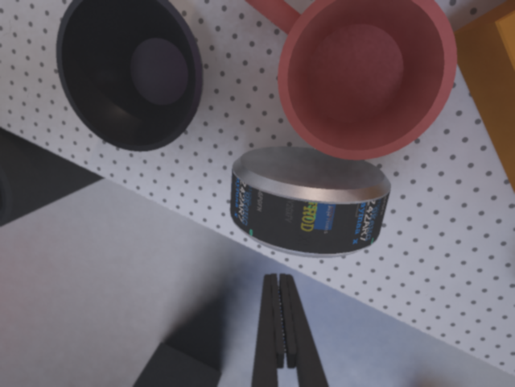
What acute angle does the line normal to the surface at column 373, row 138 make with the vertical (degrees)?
86 deg
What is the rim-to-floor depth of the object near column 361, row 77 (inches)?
2 inches
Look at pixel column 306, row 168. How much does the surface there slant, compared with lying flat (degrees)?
90 deg
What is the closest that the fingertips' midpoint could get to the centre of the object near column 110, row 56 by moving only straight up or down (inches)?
5 inches
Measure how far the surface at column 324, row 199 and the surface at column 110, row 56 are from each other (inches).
6 inches
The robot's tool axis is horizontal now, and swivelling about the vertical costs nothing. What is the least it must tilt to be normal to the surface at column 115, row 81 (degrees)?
36 deg
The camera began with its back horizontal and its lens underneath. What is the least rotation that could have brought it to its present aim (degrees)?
24 deg
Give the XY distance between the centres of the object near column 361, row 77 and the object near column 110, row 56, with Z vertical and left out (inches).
5 inches
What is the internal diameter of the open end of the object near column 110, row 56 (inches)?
3 inches
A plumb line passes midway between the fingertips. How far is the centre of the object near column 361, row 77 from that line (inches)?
3 inches
